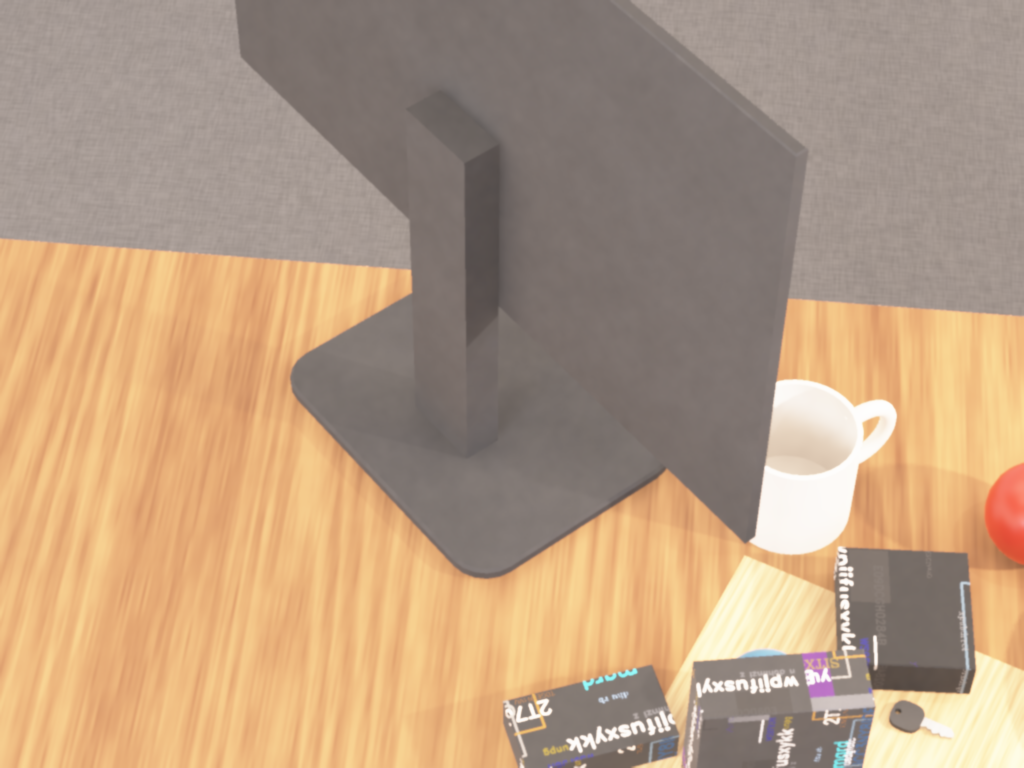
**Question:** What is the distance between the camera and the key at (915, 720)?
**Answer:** Approx. 1.53 m.

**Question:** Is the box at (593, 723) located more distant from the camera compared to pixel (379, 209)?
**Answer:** No.

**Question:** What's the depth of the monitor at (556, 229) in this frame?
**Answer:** Approx. 1.45 m.

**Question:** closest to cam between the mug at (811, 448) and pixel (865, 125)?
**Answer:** The mug at (811, 448).

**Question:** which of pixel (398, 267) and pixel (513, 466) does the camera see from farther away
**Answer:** Pixel (398, 267).

